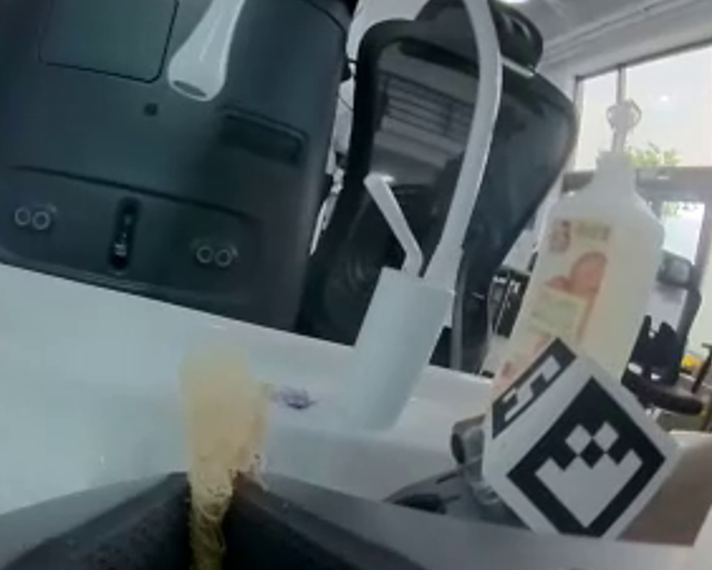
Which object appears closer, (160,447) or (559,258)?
(160,447)

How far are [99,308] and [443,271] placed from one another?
27.5cm

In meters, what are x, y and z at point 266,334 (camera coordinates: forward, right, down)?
(0.331, -0.077, 0.044)

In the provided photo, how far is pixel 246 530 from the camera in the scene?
0.08m

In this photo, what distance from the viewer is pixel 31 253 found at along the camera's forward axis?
0.33 meters

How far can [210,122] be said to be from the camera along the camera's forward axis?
0.42 m

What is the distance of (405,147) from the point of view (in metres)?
0.74

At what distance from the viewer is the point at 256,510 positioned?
0.08 meters

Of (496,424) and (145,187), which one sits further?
(145,187)

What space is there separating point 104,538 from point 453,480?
0.667ft

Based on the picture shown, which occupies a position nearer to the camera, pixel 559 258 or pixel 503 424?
pixel 503 424

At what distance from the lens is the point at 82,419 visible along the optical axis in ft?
0.63

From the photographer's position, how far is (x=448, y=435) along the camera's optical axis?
0.32 m

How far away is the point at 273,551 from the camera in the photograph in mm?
75

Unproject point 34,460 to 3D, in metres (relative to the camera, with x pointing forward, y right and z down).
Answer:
(0.158, -0.183, 0.110)

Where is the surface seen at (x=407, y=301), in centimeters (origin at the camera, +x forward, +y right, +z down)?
(28.1, 3.6, 1.1)

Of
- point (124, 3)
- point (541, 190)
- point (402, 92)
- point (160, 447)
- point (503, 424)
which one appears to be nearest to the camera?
point (503, 424)

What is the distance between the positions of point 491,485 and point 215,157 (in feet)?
1.41

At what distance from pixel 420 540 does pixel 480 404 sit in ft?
1.13

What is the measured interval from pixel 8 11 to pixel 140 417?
518 mm

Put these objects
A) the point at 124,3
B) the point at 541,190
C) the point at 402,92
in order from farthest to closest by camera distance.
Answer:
1. the point at 541,190
2. the point at 402,92
3. the point at 124,3

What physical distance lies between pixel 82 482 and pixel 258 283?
36.0cm

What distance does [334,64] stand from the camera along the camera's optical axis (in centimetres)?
52.9
